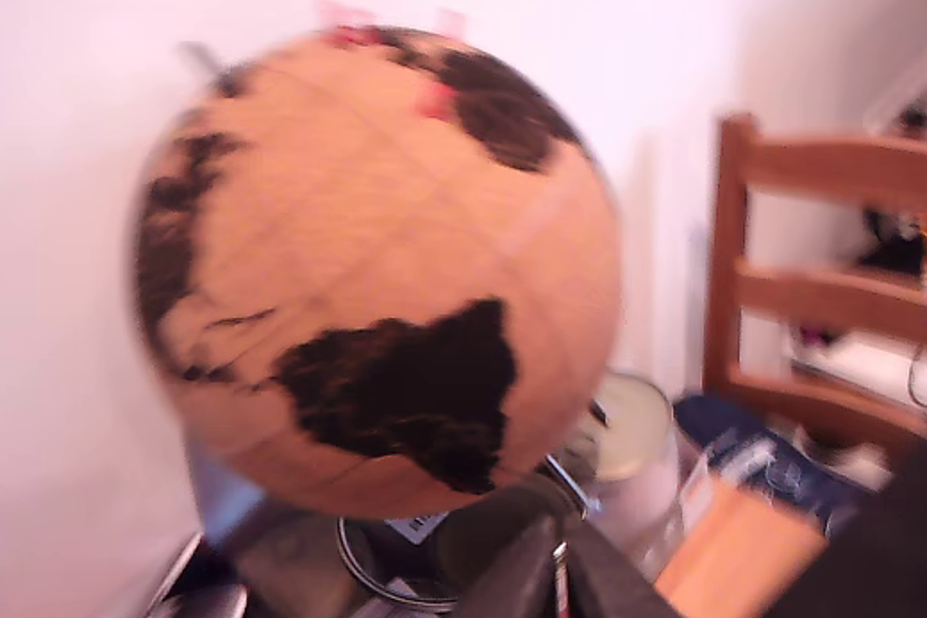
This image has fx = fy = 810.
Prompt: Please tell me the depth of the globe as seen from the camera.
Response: Approximately 30.1 centimeters.

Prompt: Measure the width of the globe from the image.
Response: Just about 20.7 centimeters.

